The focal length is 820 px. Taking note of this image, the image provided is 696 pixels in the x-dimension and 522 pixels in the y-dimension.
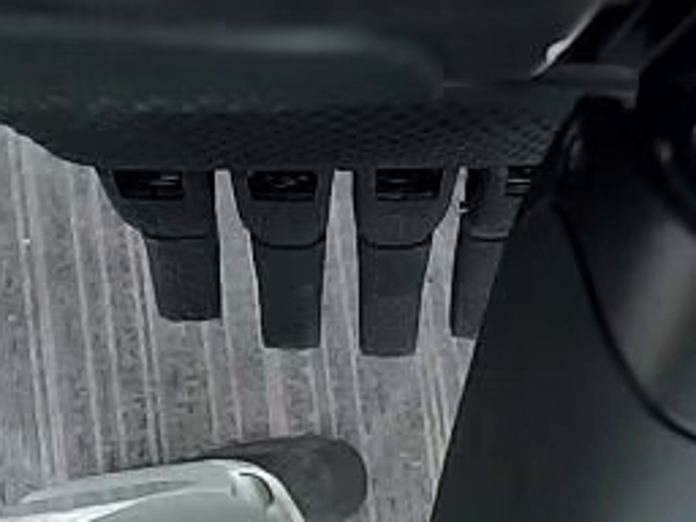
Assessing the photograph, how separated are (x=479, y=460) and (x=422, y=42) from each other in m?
0.038

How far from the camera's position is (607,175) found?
0.201 feet

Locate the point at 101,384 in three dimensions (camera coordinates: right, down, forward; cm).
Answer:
(-15.7, 7.9, 52.0)

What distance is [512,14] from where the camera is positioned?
5.7cm

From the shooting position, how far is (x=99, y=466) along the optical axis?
20.10 inches

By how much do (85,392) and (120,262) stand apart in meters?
0.087

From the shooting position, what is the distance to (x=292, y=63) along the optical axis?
2.44 inches

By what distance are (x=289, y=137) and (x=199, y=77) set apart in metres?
0.027

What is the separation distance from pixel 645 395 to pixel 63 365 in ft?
1.667

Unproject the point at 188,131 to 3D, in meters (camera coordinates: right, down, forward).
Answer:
(-0.017, -0.014, 0.091)

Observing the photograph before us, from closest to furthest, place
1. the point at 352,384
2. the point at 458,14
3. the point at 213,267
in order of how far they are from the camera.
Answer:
the point at 458,14, the point at 213,267, the point at 352,384

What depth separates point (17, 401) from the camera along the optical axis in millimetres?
514

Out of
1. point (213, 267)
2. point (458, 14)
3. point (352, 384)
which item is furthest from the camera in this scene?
point (352, 384)

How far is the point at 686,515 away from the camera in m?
0.060

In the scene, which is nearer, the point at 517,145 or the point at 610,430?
the point at 610,430

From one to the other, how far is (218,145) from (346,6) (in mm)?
41

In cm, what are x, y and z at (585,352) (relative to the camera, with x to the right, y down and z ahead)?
(1.8, 0.7, 6.2)

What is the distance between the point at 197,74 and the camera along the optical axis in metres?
0.065

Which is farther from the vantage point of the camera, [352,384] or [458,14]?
[352,384]

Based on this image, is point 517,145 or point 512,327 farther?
point 517,145

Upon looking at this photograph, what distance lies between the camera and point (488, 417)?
7.4 centimetres

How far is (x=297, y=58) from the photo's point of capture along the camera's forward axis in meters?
0.061

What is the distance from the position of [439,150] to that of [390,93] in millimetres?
30
